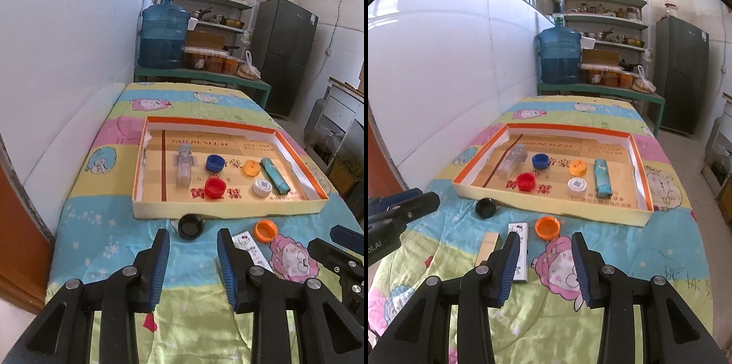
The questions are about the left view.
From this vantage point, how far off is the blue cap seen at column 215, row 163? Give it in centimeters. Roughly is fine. 32 cm
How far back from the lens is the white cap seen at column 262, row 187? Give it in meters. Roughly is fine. 0.28 m
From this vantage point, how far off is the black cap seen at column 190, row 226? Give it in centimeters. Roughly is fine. 22 cm
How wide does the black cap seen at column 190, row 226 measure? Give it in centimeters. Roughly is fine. 3 cm
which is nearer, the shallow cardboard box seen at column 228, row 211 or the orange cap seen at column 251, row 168 the shallow cardboard box
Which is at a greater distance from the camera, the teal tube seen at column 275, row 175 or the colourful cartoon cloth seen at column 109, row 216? the teal tube
